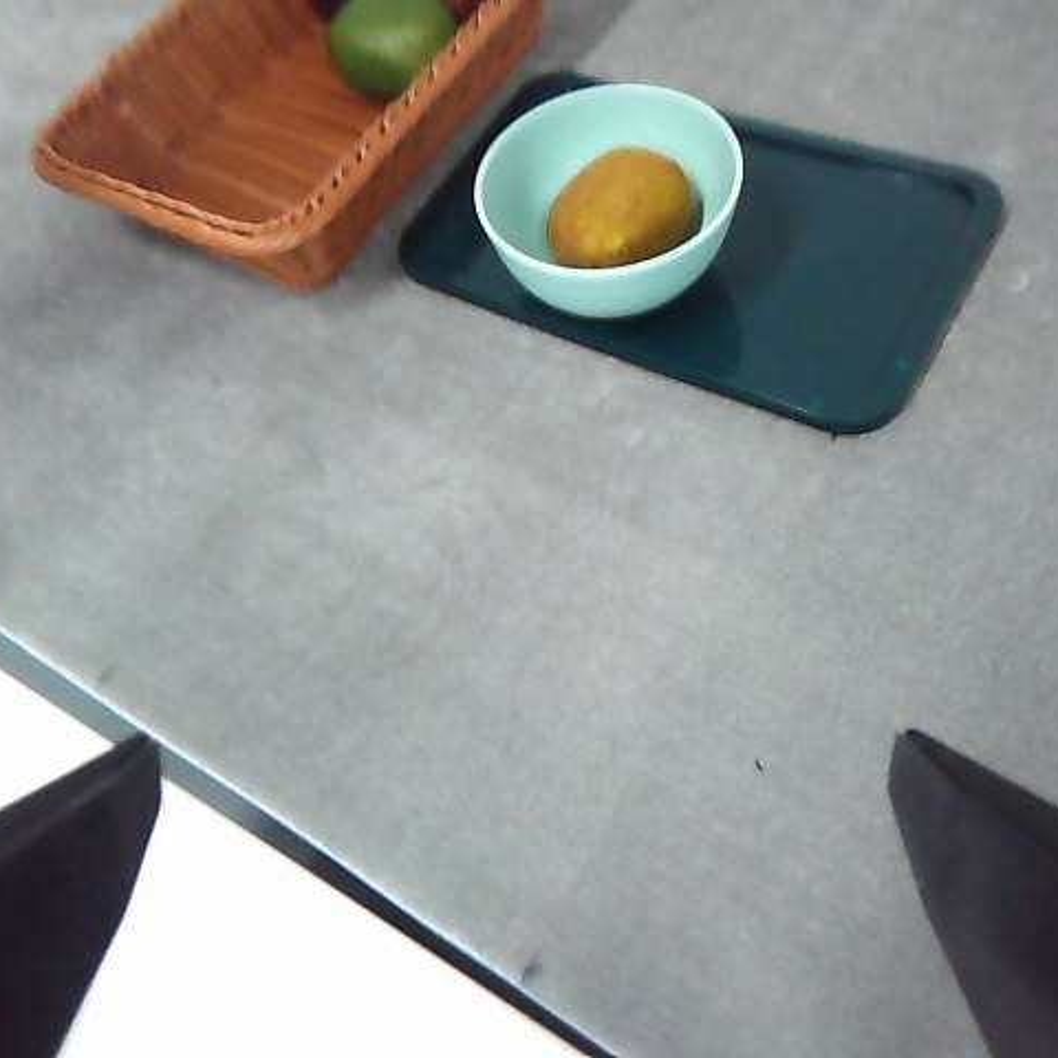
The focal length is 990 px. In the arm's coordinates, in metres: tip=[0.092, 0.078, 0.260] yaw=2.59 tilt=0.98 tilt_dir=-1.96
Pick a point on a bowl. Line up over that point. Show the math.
Bowl: pixel (563, 133)
Spot straight below the gripper: (690, 1032)
Offset right in the picture ≈ -0.025 m
Offset up in the picture ≈ 0.382 m
Picture right, in the arm's axes = (cos(yaw), sin(yaw)) = (cos(2.59), sin(2.59)) = (-0.852, 0.524)
Picture up, in the arm's axes = (-sin(yaw), cos(yaw)) = (-0.524, -0.852)
Move = offset right × picture right + offset up × picture up = -0.025 × (-0.852, 0.524) + 0.382 × (-0.524, -0.852) = (-0.179, -0.339) m
Goal = tip + move = (0.092, 0.078) + (-0.179, -0.339) = (-0.087, -0.261) m
Length of the move = √((-0.179)² + (-0.339)²) = 0.383 m
Lined up before the move (within 0.02 m)? 0.383 ≥ 0.02, so no
